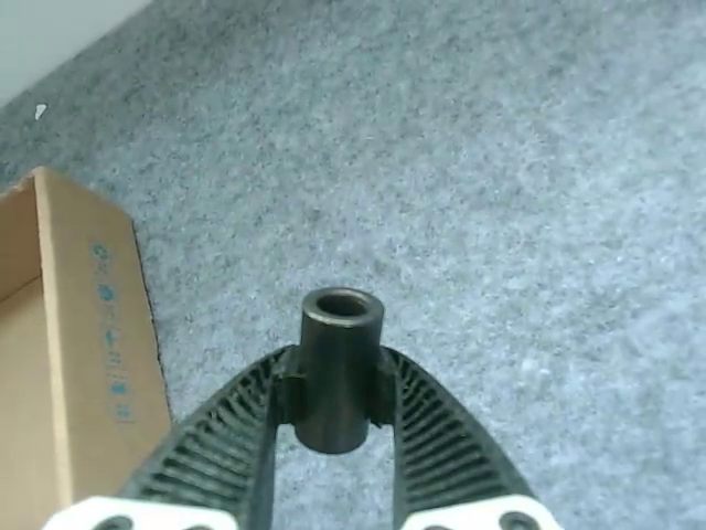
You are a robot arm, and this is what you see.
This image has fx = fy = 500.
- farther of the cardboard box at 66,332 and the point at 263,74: The point at 263,74.
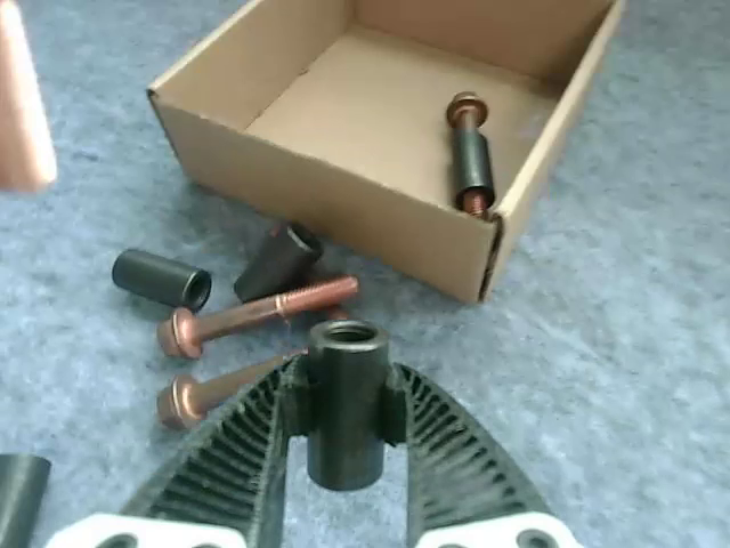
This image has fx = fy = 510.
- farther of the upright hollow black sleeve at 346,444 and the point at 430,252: The point at 430,252.
